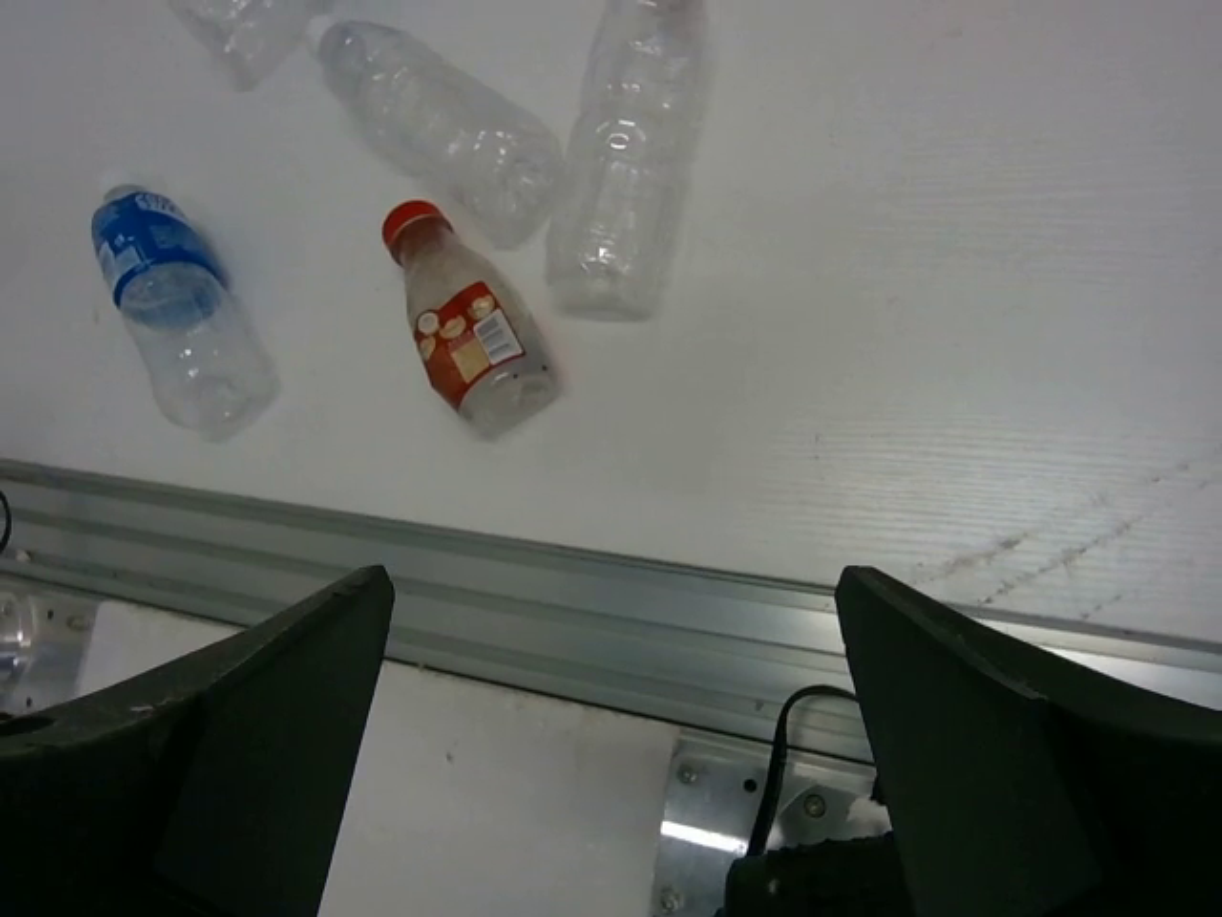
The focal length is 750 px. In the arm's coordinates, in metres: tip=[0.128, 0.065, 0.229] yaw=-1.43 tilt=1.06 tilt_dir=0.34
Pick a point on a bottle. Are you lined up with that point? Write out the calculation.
Bottle: at (613, 230)
Spot straight below the gripper: (774, 595)
Error right in the picture ≈ -0.081 m
Error up in the picture ≈ 0.208 m
Picture right, in the arm's axes = (cos(yaw), sin(yaw)) = (cos(-1.43), sin(-1.43)) = (0.140, -0.990)
Picture up, in the arm's axes = (-sin(yaw), cos(yaw)) = (0.990, 0.140)
Move = error right · picture right + error up · picture up = -0.081 · (0.140, -0.990) + 0.208 · (0.990, 0.140) = (0.195, 0.109) m
New position = tip + move = (0.128, 0.065) + (0.195, 0.109) = (0.323, 0.174) m
Length of the move = √(0.195² + 0.109²) = 0.223 m
Lined up (within 0.02 m)? 0.223 ≥ 0.02, so no
